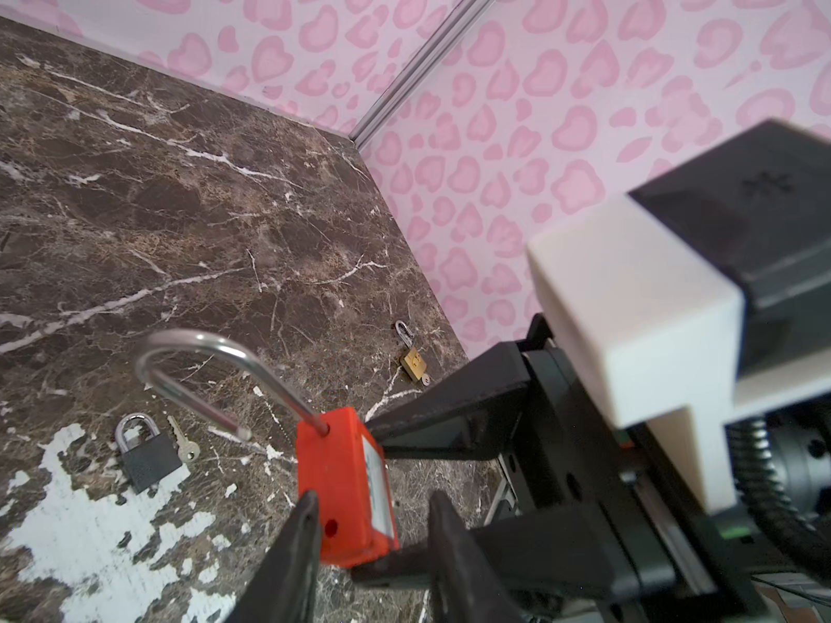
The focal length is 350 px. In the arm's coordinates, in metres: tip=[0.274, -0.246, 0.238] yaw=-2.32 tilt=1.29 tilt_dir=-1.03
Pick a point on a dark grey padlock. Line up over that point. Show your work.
Dark grey padlock: pixel (148, 458)
Spot straight below the gripper: (353, 517)
Gap right in the picture ≈ -0.010 m
Gap up in the picture ≈ 0.067 m
Picture right, in the arm's axes = (cos(yaw), sin(yaw)) = (cos(-2.32), sin(-2.32)) = (-0.681, -0.732)
Picture up, in the arm's axes = (-sin(yaw), cos(yaw)) = (0.732, -0.681)
Move = gap right × picture right + gap up × picture up = -0.010 × (-0.681, -0.732) + 0.067 × (0.732, -0.681) = (0.056, -0.038) m
Goal = tip + move = (0.274, -0.246) + (0.056, -0.038) = (0.330, -0.284) m
Distance to move = √(0.056² + (-0.038)²) = 0.068 m
Lined up to begin with (within 0.02 m)? 0.068 ≥ 0.02, so no
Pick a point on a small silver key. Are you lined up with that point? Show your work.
Small silver key: pixel (182, 442)
Spot straight below the gripper: (353, 517)
Gap right in the picture ≈ 0.011 m, after correcting for the viewing angle (in raw pixels, the point is left of the landing spot)
Gap up in the picture ≈ 0.088 m
Picture right, in the arm's axes = (cos(yaw), sin(yaw)) = (cos(-2.32), sin(-2.32)) = (-0.681, -0.732)
Picture up, in the arm's axes = (-sin(yaw), cos(yaw)) = (0.732, -0.681)
Move = gap right × picture right + gap up × picture up = 0.011 × (-0.681, -0.732) + 0.088 × (0.732, -0.681) = (0.057, -0.068) m
Goal = tip + move = (0.274, -0.246) + (0.057, -0.068) = (0.331, -0.314) m
Distance to move = √(0.057² + (-0.068)²) = 0.089 m
Lined up (within 0.02 m)? 0.089 ≥ 0.02, so no
